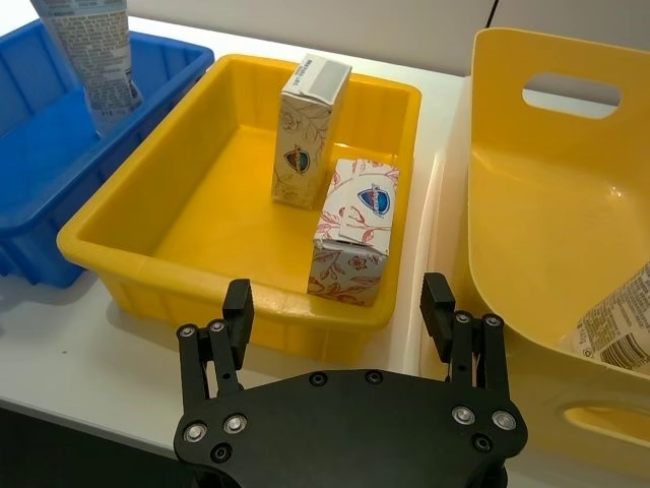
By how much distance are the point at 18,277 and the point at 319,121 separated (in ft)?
0.742

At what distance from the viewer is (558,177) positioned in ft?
1.208

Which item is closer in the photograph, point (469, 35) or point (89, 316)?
point (89, 316)

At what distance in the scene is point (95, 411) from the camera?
0.216 metres

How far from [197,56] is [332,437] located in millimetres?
338

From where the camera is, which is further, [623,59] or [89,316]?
[623,59]

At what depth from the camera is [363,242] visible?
0.551 ft

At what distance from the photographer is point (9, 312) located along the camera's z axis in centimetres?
24.9

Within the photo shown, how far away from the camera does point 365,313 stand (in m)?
0.186

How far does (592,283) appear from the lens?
29.7 centimetres

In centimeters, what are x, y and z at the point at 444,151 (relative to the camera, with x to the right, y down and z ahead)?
(11.3, -8.7, 38.4)

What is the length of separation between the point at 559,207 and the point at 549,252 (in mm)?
57

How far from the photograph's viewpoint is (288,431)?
0.105 m

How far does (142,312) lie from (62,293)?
0.062 meters

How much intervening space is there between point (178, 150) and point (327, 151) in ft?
0.353

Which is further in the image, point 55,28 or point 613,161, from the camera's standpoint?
point 613,161

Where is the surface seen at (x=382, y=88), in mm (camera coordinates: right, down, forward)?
(46, -128, 332)

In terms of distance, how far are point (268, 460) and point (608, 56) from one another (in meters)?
0.361

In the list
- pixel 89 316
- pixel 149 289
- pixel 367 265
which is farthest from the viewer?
pixel 89 316

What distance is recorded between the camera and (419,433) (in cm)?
10.4

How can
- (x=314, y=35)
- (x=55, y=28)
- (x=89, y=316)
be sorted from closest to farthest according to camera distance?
(x=89, y=316) < (x=55, y=28) < (x=314, y=35)

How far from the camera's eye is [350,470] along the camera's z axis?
9.6 centimetres

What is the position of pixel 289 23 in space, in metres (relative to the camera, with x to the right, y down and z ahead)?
(-0.047, -0.276, 0.502)
